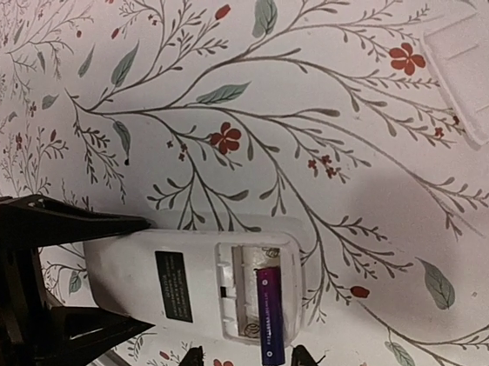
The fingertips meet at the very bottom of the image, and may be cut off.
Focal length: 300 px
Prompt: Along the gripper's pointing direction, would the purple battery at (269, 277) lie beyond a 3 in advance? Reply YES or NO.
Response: NO

